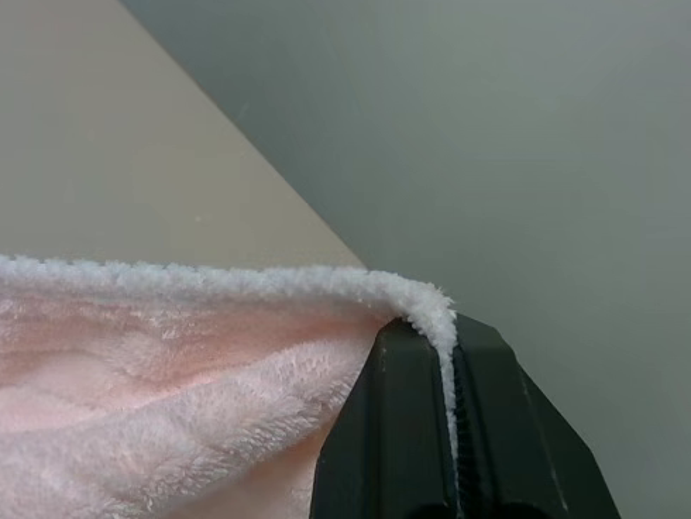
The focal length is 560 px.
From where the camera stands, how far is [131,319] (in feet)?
0.322

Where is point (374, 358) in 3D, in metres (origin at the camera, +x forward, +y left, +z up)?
(0.084, -0.005, -0.015)

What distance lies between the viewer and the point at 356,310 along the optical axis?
84 mm

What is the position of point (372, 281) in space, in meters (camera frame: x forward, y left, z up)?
(0.090, -0.005, -0.004)

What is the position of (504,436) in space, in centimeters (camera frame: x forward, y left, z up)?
(6.5, -1.9, -2.1)

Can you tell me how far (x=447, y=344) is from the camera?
80mm

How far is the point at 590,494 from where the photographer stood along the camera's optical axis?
0.195ft

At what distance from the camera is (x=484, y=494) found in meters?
0.063

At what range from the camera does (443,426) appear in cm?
6.7

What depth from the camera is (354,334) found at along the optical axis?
88 mm

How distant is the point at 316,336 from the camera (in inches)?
3.55

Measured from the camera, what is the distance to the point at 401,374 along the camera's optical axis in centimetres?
7.0
